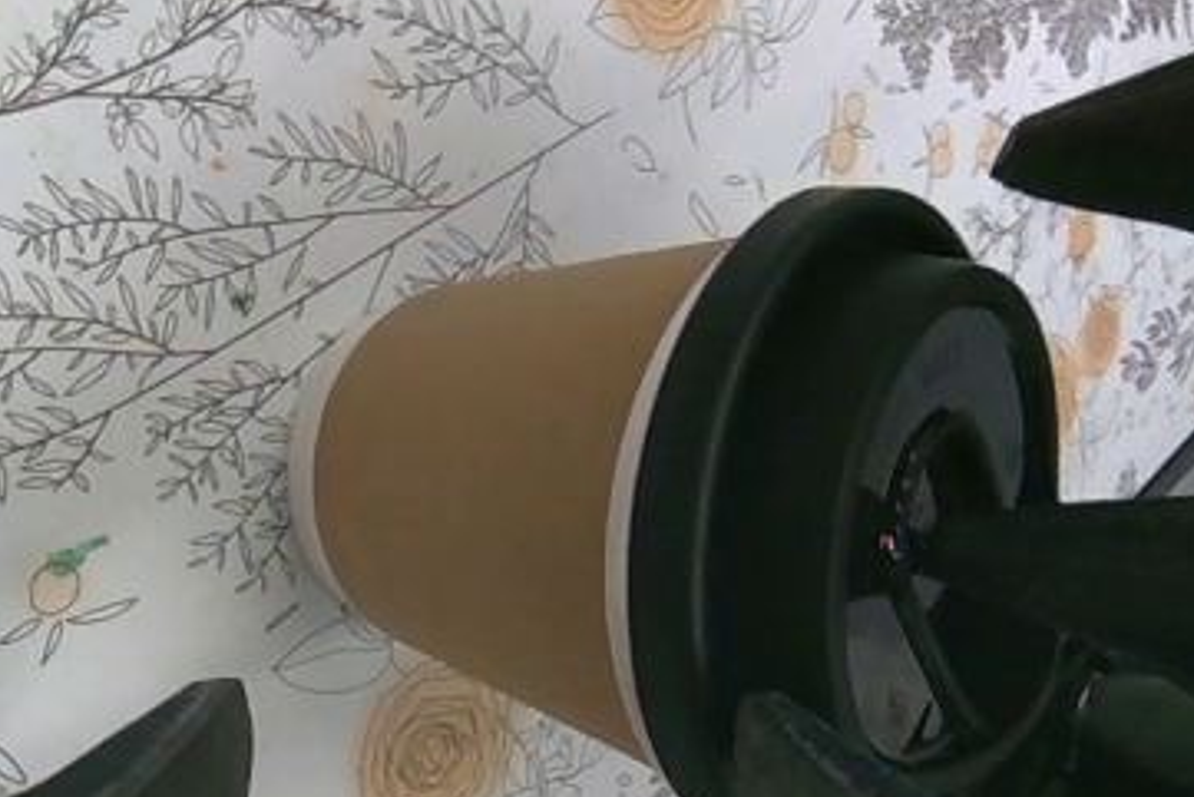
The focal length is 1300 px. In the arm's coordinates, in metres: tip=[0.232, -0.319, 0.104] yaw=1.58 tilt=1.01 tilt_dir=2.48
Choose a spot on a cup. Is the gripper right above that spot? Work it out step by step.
Cup: at (633, 484)
Going straight down, the gripper lands at: (126, 616)
Offset right in the picture ≈ 0.014 m
Offset up in the picture ≈ 0.027 m
Picture right, in the arm's axes = (cos(yaw), sin(yaw)) = (cos(1.58), sin(1.58)) = (-0.009, 1.000)
Picture up, in the arm's axes = (-sin(yaw), cos(yaw)) = (-1.000, -0.009)
Move = offset right · picture right + offset up · picture up = 0.014 · (-0.009, 1.000) + 0.027 · (-1.000, -0.009) = (-0.027, 0.014) m
Target = tip + move = (0.232, -0.319) + (-0.027, 0.014) = (0.205, -0.305) m
Distance to move = √((-0.027)² + 0.014²) = 0.030 m
Lined up (within 0.02 m)? 0.030 ≥ 0.02, so no
